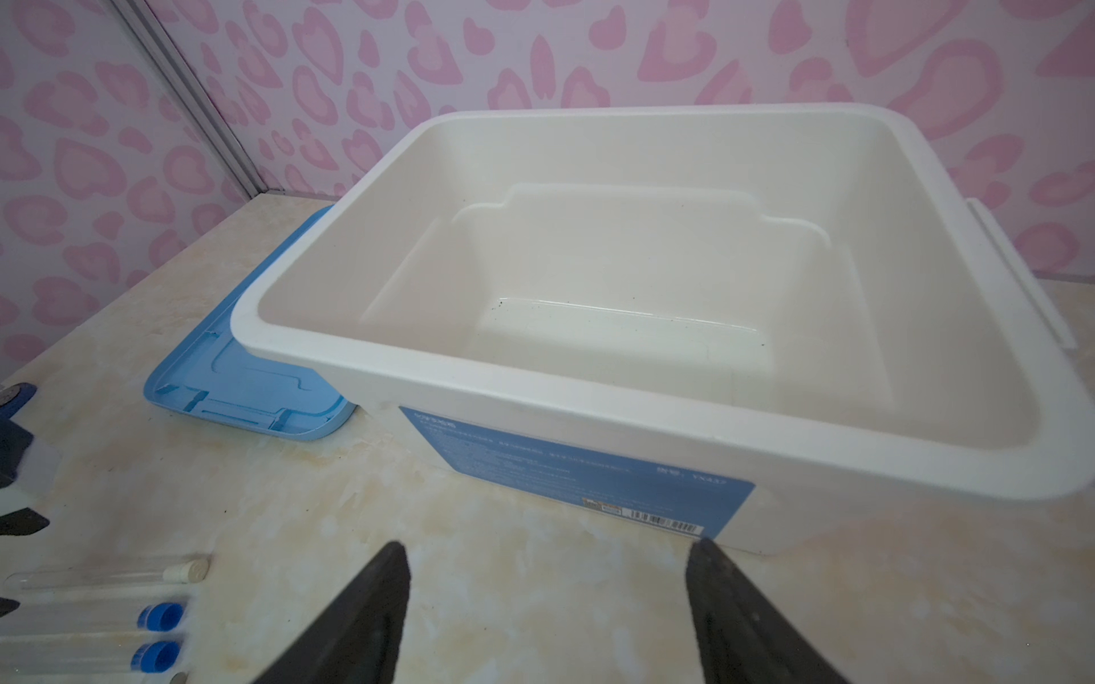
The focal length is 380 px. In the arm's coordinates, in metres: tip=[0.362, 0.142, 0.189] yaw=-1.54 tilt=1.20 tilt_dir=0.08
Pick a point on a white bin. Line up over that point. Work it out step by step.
White bin: pixel (690, 319)
Going straight down, the gripper lands at: (584, 648)
Offset right in the picture ~ 0.120 m
Offset up in the picture ~ 0.232 m
Picture right, in the arm's axes = (cos(yaw), sin(yaw)) = (cos(-1.54), sin(-1.54)) = (0.031, -1.000)
Picture up, in the arm's axes = (-sin(yaw), cos(yaw)) = (1.000, 0.031)
Move = offset right * picture right + offset up * picture up = 0.120 * (0.031, -1.000) + 0.232 * (1.000, 0.031) = (0.236, -0.113) m
New position = tip + move = (0.362, 0.142) + (0.236, -0.113) = (0.598, 0.029) m
Distance to move = sqrt(0.236**2 + (-0.113)**2) = 0.262 m
Lined up before the move (within 0.02 m)? 0.262 >= 0.02, so no
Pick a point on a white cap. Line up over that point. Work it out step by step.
White cap: pixel (184, 573)
Going straight down, the gripper lands at: (584, 648)
Offset right in the picture ~ -0.290 m
Offset up in the picture ~ 0.047 m
Picture right, in the arm's axes = (cos(yaw), sin(yaw)) = (cos(-1.54), sin(-1.54)) = (0.031, -1.000)
Picture up, in the arm's axes = (-sin(yaw), cos(yaw)) = (1.000, 0.031)
Move = offset right * picture right + offset up * picture up = -0.290 * (0.031, -1.000) + 0.047 * (1.000, 0.031) = (0.038, 0.291) m
New position = tip + move = (0.362, 0.142) + (0.038, 0.291) = (0.400, 0.433) m
Distance to move = sqrt(0.038**2 + 0.291**2) = 0.293 m
Lined up before the move (within 0.02 m)? 0.293 >= 0.02, so no
